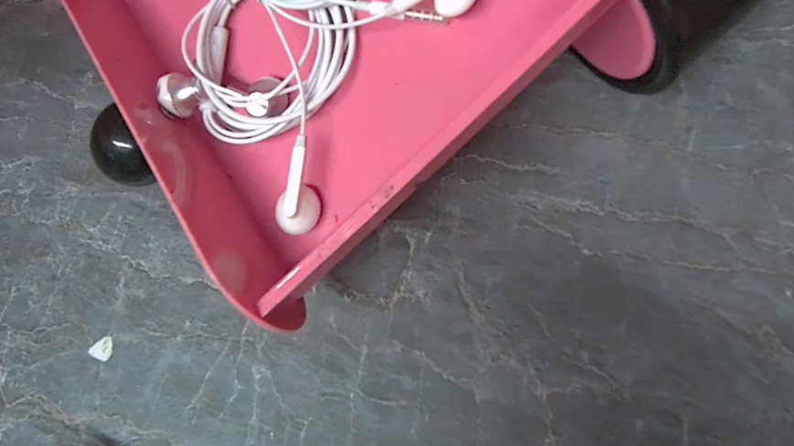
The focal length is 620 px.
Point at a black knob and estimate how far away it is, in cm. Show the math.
Location: (119, 155)
Opposite edges: (96, 117), (133, 183)
Size in pixels = sqrt((133 - 96)^2 + (183 - 117)^2) = 76 px
Real size ≈ 2.5 cm
Distance = focal length * real size / size in pixels = 620 * 2.5 / 76 = 20.4 cm
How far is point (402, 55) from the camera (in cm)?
22.0
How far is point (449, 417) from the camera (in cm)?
21.4
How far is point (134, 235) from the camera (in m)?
0.250
